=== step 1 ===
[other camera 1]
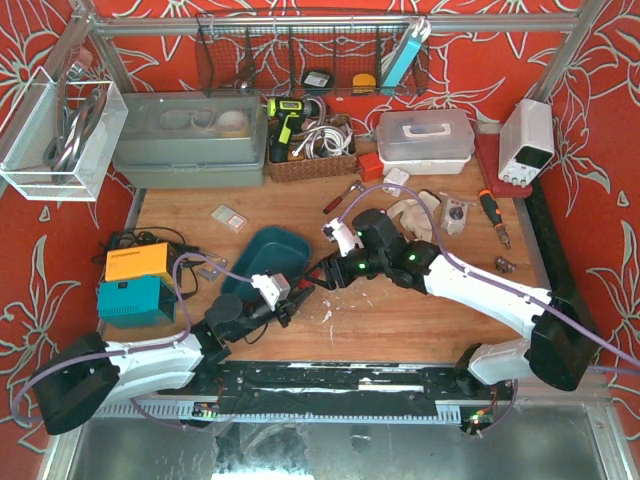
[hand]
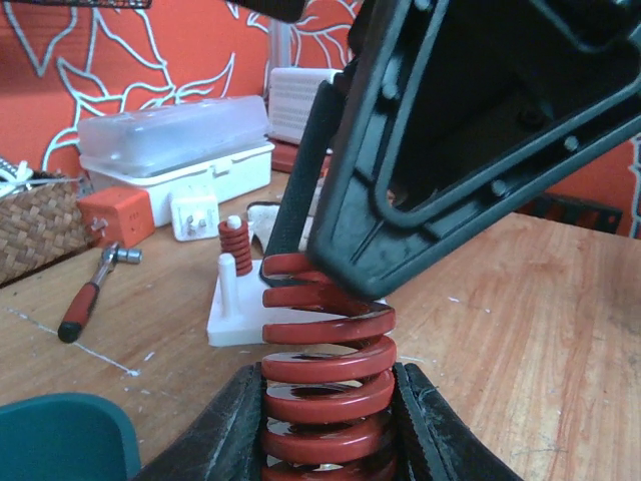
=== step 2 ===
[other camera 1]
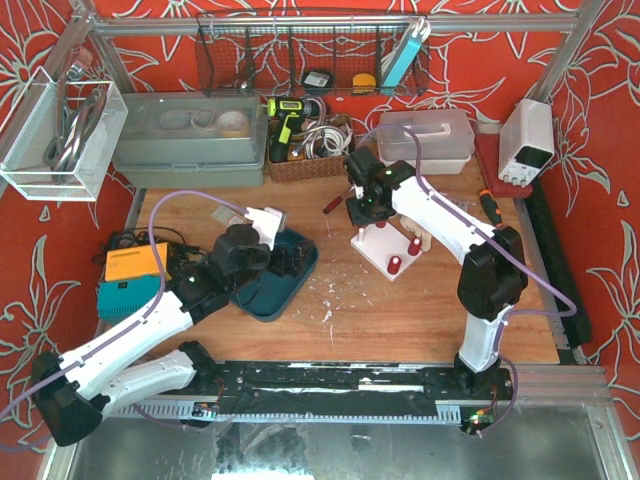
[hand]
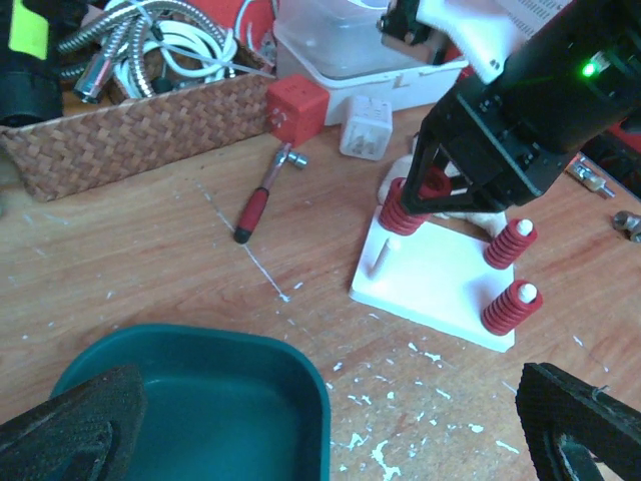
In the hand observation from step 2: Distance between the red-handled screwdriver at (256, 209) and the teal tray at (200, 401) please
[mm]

188 mm

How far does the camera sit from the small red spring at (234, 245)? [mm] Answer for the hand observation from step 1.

384 mm

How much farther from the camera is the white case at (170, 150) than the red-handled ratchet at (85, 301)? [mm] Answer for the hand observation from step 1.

165 mm

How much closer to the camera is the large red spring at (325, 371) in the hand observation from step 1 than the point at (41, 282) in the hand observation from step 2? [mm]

259 mm

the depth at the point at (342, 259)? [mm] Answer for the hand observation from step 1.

62 mm

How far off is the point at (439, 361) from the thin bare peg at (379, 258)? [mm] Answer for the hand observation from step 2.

107 mm

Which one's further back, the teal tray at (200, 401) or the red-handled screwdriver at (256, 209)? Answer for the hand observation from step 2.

The red-handled screwdriver

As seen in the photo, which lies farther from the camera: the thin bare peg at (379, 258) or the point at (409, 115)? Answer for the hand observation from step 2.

The point at (409, 115)

